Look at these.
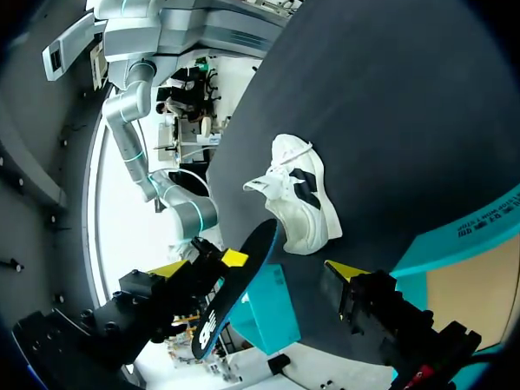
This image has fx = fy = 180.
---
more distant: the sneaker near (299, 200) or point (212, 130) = point (212, 130)
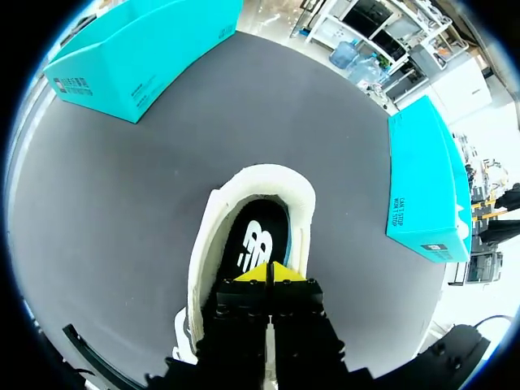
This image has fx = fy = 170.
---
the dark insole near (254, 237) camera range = 125 mm
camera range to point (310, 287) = 73 mm
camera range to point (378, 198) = 256 mm
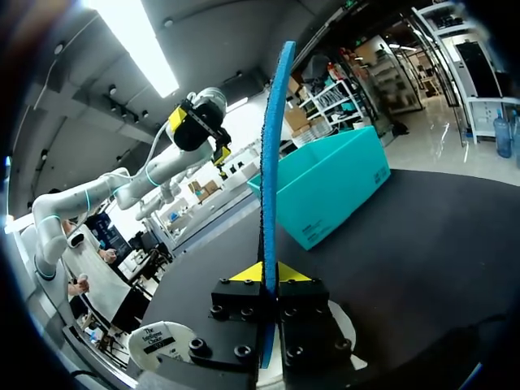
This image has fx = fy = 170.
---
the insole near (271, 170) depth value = 79 mm
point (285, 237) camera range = 432 mm
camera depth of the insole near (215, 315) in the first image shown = 206 mm
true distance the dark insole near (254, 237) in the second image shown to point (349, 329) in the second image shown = 246 mm
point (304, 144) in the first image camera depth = 405 mm
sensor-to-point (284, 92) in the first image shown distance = 464 mm
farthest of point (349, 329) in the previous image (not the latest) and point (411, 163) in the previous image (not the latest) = point (411, 163) in the previous image (not the latest)
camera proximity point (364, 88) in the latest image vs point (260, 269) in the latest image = point (260, 269) in the latest image
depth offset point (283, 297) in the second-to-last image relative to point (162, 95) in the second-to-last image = -108 mm
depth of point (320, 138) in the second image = 237 mm
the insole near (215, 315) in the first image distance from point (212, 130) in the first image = 3208 mm
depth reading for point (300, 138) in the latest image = 2533 mm
